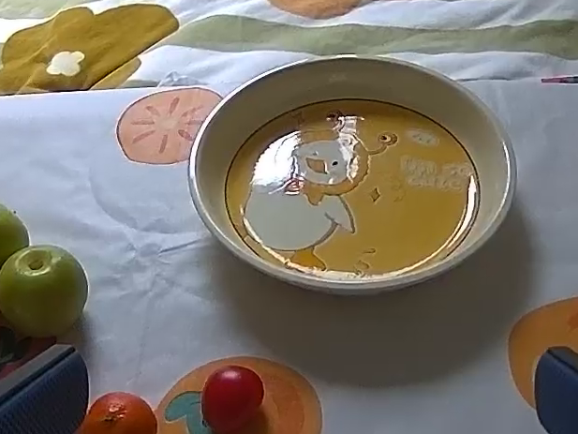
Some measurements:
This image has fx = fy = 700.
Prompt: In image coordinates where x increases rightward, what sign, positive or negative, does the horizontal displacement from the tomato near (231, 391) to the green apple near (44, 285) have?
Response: negative

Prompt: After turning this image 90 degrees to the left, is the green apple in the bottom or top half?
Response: bottom

